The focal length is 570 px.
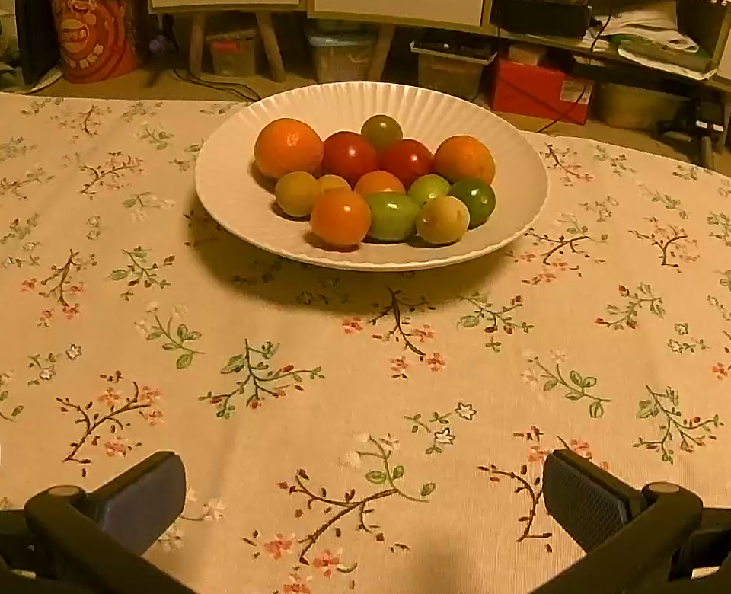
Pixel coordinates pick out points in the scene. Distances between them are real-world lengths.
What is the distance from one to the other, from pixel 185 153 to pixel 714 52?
115.3cm

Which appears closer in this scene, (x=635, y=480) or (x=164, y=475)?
(x=164, y=475)

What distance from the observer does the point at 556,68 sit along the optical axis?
1.136 m

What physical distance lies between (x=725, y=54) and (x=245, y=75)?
1119 millimetres

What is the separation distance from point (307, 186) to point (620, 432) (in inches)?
8.07

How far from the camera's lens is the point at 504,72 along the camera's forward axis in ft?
3.762

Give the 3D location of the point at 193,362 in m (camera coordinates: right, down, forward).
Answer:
(-0.083, 0.031, 0.265)

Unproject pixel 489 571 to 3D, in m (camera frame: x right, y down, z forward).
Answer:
(0.046, 0.102, 0.190)

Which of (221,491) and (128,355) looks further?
(128,355)

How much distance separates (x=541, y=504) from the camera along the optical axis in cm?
21.1

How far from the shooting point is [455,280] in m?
0.311

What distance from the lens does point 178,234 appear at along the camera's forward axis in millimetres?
332

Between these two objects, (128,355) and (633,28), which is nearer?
(128,355)

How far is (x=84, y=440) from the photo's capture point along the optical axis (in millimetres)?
228

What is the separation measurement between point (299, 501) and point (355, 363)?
2.93 inches

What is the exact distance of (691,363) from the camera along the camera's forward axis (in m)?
0.262

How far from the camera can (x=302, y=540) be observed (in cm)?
20.0

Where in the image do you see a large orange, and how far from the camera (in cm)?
(288, 148), 31.6 cm
